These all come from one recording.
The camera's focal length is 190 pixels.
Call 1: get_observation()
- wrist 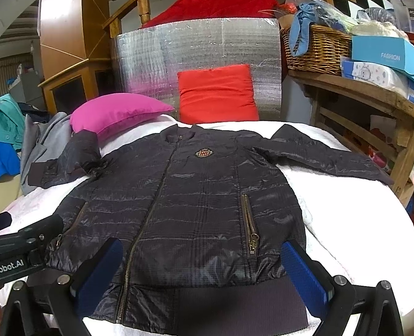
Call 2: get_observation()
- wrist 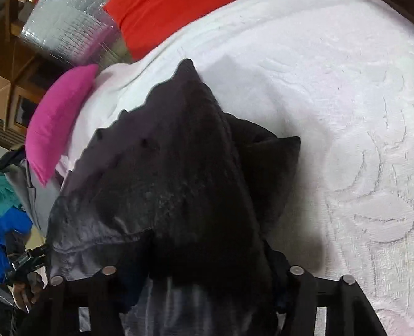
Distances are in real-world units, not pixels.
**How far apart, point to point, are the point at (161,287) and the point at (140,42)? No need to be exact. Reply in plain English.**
roughly 64cm

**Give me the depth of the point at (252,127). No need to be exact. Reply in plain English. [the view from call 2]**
The depth is 16cm.

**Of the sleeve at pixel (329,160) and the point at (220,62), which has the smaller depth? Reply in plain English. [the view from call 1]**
The sleeve at pixel (329,160) is in front.

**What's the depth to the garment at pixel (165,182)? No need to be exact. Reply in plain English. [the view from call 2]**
Maybe 14cm.

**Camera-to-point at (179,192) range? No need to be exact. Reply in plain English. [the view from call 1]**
33cm.

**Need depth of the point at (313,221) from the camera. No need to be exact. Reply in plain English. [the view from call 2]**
About 11cm from the camera.

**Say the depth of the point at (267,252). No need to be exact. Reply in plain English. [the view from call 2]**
It's about 9cm away.

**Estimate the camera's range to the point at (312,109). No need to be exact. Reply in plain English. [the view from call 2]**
Roughly 14cm.

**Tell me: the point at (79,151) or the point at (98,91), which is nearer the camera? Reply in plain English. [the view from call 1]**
Closer: the point at (79,151)

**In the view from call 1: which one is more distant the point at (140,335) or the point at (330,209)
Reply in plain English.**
My answer is the point at (330,209).

